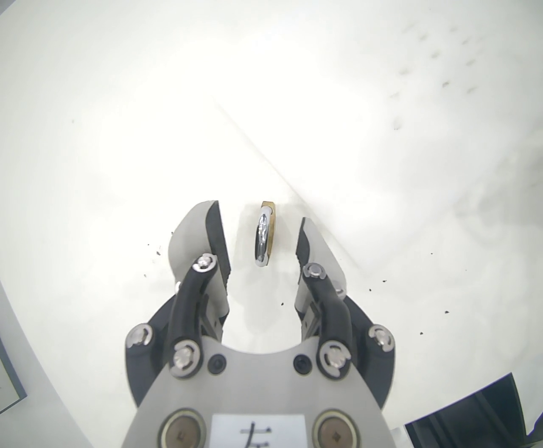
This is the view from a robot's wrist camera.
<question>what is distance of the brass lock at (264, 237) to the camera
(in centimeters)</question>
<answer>Close to 11.7 centimeters.</answer>
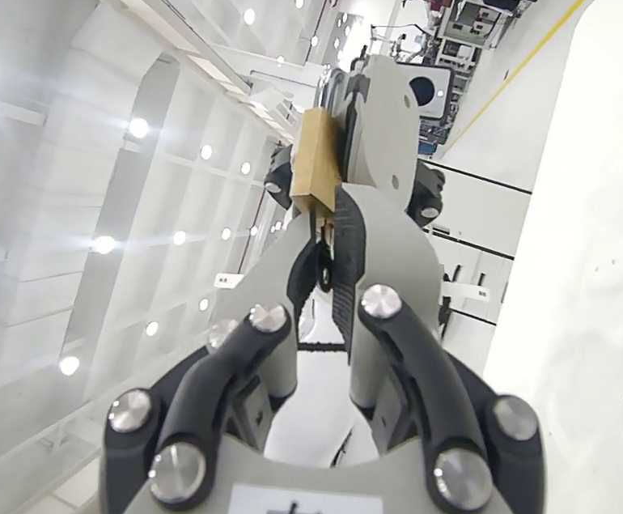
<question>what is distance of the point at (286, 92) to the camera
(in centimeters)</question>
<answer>Close to 508.3 centimeters.</answer>
